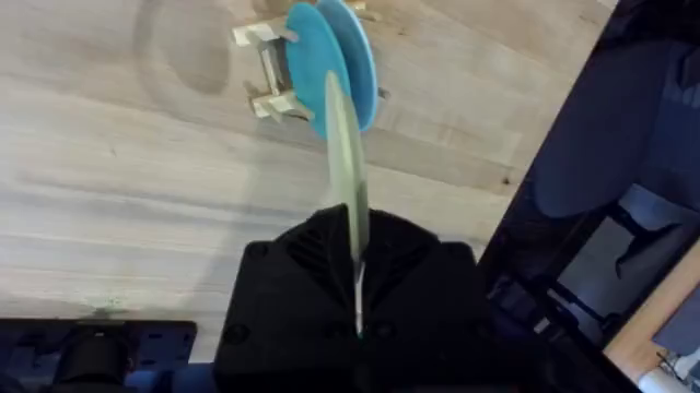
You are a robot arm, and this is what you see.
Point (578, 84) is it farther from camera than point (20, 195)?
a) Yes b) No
a)
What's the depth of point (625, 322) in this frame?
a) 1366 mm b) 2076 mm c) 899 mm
a)
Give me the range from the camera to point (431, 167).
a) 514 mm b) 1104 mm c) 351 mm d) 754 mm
a)
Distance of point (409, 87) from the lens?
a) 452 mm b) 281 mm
a)
